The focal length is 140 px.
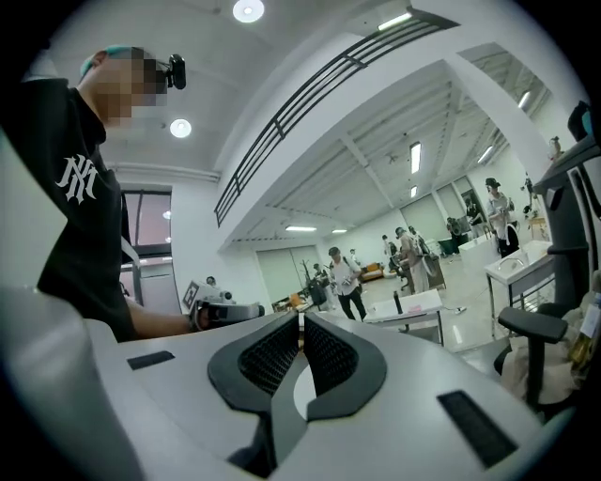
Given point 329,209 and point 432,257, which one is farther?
point 329,209

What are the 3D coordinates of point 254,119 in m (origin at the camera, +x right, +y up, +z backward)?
(-1.115, 2.894, -2.615)

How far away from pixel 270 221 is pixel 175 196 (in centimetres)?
279.6

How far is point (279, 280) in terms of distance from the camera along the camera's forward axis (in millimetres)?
4767

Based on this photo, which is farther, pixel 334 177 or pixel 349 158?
pixel 334 177

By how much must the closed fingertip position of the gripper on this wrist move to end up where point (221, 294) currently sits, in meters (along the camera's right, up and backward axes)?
(-0.173, -0.060, -0.178)

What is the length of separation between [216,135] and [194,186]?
158.7 cm

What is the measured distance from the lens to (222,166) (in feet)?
11.980

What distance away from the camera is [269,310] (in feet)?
13.156

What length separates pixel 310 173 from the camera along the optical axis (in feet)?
7.196

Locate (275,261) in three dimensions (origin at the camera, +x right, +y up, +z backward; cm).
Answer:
(-92.2, -62.6, -493.5)

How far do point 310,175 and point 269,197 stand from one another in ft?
2.588

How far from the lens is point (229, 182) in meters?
3.028

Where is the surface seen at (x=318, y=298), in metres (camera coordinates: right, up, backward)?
(0.593, -1.911, -4.810)

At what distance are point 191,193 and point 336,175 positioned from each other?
393.3cm

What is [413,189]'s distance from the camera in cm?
346.0

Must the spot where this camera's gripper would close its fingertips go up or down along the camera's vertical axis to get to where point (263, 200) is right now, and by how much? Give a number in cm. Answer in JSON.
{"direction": "up", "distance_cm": 72.5}

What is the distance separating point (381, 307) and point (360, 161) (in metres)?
2.059

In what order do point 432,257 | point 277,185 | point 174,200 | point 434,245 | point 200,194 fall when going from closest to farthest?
point 277,185
point 432,257
point 174,200
point 200,194
point 434,245

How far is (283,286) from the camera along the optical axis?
15.712 ft

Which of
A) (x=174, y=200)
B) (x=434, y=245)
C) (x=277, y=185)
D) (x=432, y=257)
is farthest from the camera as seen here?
(x=434, y=245)

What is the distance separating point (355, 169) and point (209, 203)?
3955 mm

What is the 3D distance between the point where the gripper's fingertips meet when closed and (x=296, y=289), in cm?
531.3

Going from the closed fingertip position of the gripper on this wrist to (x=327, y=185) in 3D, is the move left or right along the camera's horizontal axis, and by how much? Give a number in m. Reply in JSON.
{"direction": "right", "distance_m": 0.515}

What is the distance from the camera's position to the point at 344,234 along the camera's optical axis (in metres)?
5.991

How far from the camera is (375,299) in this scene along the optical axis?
353.4 centimetres

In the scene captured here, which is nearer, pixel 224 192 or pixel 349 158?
pixel 349 158
